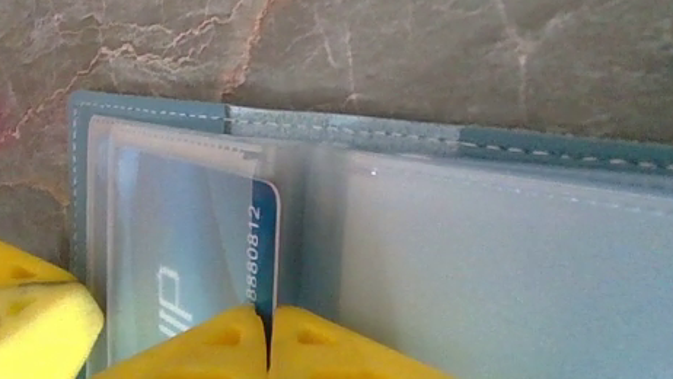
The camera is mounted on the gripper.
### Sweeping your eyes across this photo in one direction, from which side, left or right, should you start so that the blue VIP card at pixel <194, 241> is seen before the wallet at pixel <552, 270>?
left

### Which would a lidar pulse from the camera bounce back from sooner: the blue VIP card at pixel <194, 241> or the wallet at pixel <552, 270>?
the wallet

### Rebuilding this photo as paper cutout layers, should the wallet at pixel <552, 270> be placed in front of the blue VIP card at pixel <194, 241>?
yes

